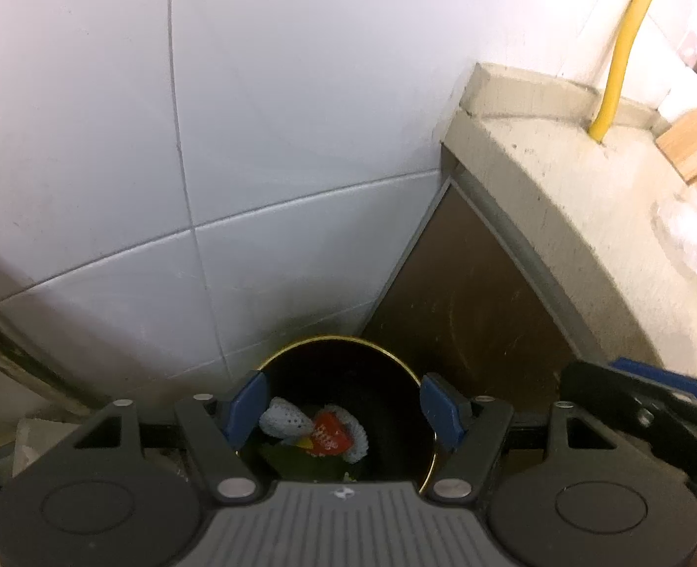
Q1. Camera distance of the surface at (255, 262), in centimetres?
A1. Close to 30.2 centimetres.

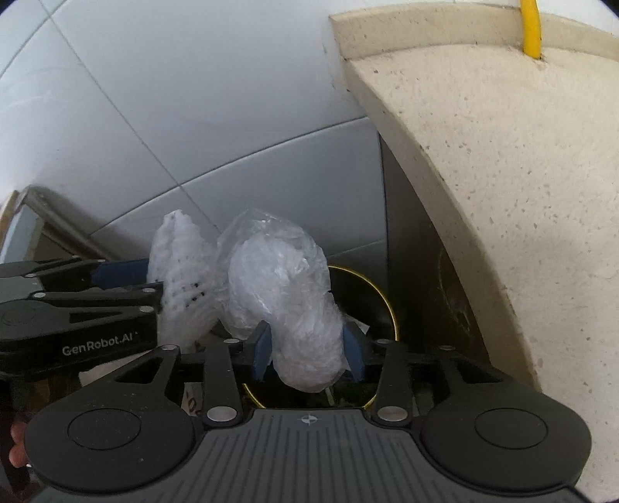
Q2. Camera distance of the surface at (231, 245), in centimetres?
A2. Close to 16.4 centimetres.

